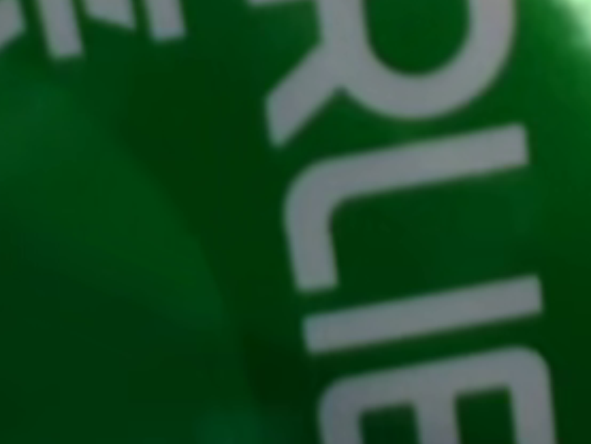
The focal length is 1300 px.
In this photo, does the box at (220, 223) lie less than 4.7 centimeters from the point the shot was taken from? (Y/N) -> N
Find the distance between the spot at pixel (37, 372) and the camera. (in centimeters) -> 8.6 centimeters
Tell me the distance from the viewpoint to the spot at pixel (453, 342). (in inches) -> 3.5 inches
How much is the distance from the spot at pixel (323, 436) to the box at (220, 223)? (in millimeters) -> 17 millimeters
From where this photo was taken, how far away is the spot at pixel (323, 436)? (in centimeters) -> 9.0 centimeters
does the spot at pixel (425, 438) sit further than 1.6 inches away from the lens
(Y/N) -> Y
